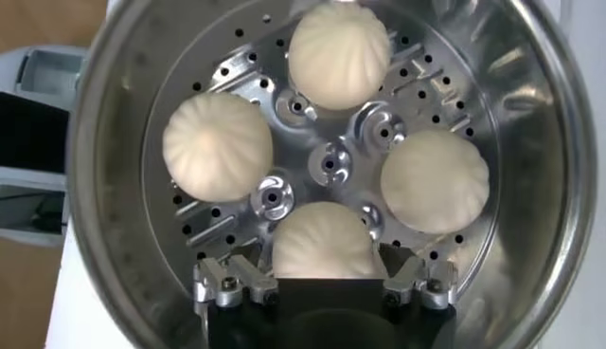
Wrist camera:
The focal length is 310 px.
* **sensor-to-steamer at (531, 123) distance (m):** 0.21
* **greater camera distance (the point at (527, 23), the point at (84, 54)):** point at (84, 54)
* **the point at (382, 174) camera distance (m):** 0.24
